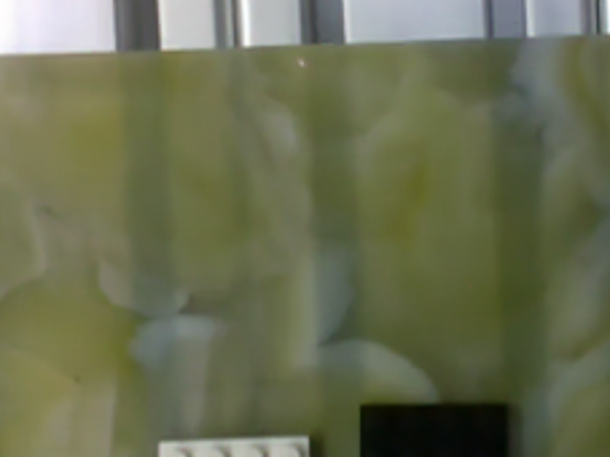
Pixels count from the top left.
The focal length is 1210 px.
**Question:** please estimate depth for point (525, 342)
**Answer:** I'd say 25.9 centimeters.

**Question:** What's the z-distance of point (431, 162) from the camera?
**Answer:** About 26.1 centimeters from the camera.

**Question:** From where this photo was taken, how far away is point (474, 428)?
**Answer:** Its depth is about 25.8 centimeters.

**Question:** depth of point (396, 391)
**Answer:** Around 26.3 centimeters.

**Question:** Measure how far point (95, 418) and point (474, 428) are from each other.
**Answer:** About 8.2 centimeters.

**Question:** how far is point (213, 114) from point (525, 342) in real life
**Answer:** Around 8.4 centimeters.

